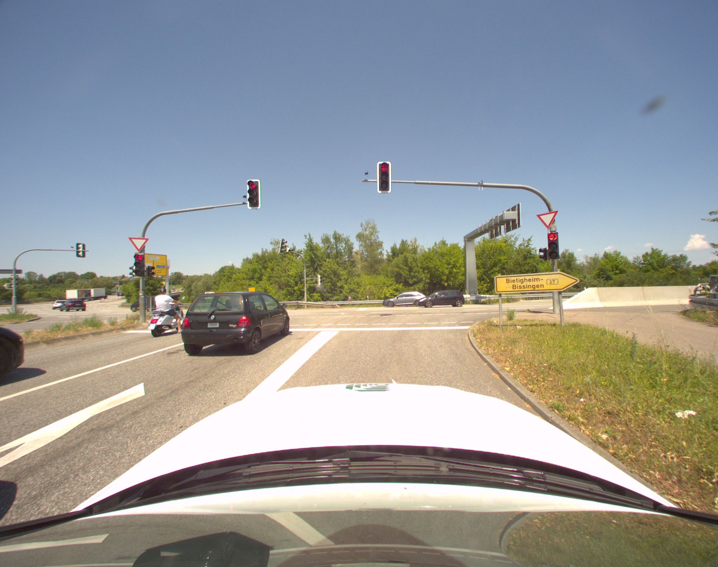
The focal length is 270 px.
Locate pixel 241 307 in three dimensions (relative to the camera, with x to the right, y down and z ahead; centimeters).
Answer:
(-274, 57, 603)

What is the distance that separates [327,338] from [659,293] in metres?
20.7

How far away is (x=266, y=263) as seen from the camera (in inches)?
2017

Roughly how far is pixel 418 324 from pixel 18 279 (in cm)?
3401

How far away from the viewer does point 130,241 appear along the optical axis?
13.6 meters

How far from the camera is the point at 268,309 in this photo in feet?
23.3

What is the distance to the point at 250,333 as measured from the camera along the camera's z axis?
5.98 meters

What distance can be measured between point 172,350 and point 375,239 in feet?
134

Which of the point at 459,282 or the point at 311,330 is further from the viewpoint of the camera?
the point at 459,282

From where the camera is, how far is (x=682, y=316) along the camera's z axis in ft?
27.8

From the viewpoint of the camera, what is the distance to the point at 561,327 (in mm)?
6725

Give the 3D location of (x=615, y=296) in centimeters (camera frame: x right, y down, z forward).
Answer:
(1439, 84, 1538)

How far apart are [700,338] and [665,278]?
95.9 m

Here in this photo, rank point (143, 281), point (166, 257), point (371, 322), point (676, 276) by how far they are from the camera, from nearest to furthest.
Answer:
1. point (371, 322)
2. point (166, 257)
3. point (143, 281)
4. point (676, 276)

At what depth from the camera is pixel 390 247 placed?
3837cm

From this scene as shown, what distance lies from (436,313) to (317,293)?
25479 mm

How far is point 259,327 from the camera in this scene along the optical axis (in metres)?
6.53

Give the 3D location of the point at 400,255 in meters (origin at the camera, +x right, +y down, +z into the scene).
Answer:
(4.79, -3.36, 35.01)

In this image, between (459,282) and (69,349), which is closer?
(69,349)

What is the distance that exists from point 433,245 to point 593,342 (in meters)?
30.4

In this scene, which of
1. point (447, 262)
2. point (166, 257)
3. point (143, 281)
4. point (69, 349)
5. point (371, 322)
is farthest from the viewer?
point (143, 281)

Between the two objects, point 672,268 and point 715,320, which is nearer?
point 715,320

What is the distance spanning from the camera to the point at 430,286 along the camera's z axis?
33.6 metres
